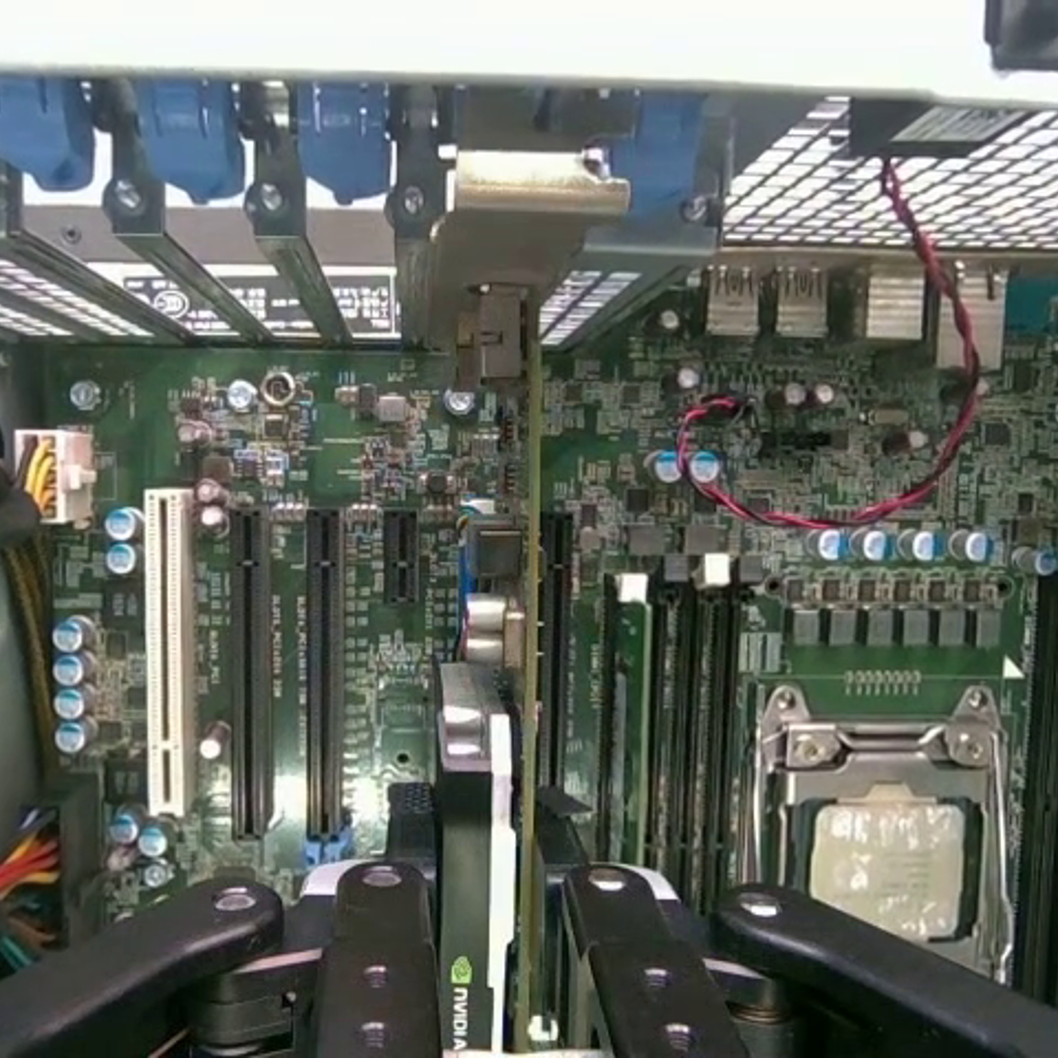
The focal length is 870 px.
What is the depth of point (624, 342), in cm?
23.4
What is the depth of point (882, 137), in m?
0.103
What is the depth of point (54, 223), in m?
0.129
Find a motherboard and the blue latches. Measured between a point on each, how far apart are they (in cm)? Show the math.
Motherboard: at (375, 439), depth ~ 23.5 cm
Blue latches: at (190, 124), depth ~ 10.8 cm
Offset in the image plane ~ 2.9 cm
Depth offset = 23.5 - 10.8 = 12.7 cm
Distance = sqrt(offset in the image plane**2 + depth offset**2) = sqrt(2.9**2 + 12.7**2) = 13.0 cm
